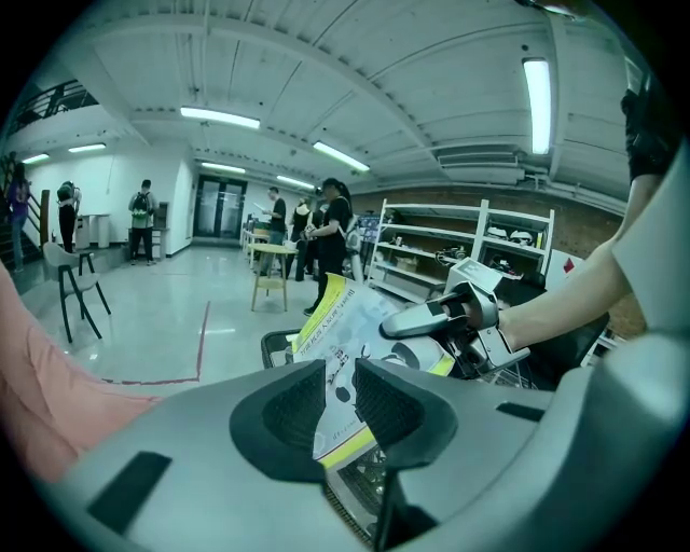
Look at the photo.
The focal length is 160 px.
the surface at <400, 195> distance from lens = 3.7m
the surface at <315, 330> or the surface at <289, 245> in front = The surface at <315, 330>
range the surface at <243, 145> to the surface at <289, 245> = 3.5m
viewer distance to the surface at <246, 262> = 3.6m
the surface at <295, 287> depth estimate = 2.8m
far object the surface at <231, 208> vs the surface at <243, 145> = The surface at <231, 208>
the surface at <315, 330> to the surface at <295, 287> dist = 2.6m
